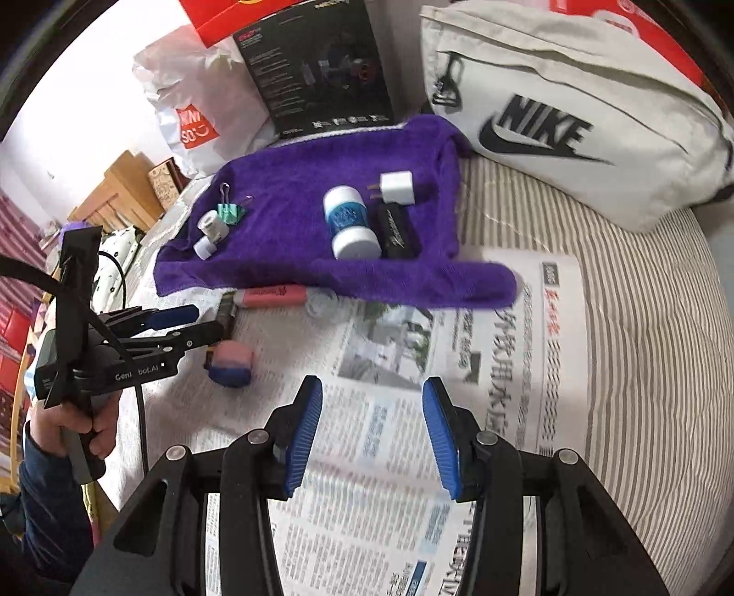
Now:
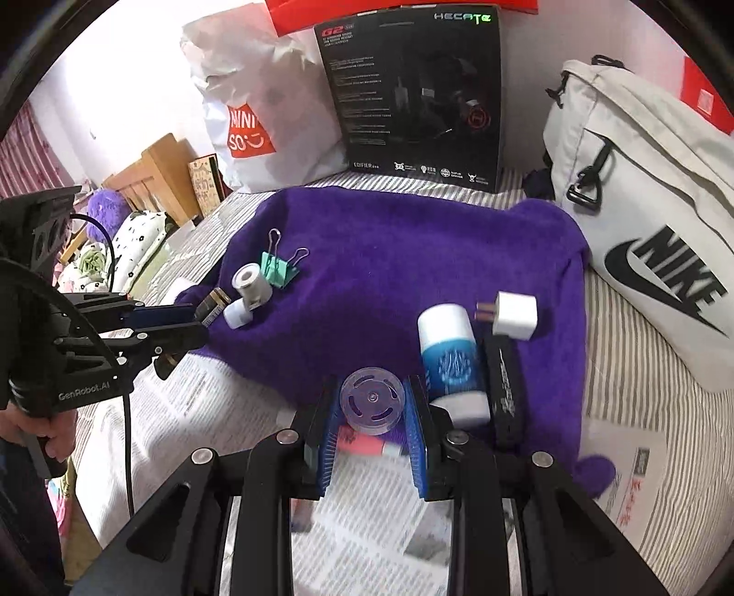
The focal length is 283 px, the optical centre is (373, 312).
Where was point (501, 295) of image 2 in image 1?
[382, 175]
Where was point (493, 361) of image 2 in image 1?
[382, 217]
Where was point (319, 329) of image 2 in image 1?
[263, 238]
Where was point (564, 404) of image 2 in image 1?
[439, 226]
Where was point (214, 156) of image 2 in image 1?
[169, 160]
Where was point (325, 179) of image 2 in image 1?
[261, 148]
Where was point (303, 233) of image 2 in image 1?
[247, 188]
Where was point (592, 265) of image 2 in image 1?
[473, 149]
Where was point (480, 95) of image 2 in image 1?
[363, 54]
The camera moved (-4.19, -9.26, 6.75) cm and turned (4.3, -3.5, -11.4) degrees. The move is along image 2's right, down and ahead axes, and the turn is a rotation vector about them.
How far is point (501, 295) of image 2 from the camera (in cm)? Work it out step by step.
Same point in image 1: (382, 175)
Lens distortion: too large to triangulate
Estimated depth ≈ 18.5 cm
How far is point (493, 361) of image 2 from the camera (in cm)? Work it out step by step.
Same point in image 1: (382, 217)
Lens distortion: too large to triangulate
Estimated depth ≈ 17.5 cm
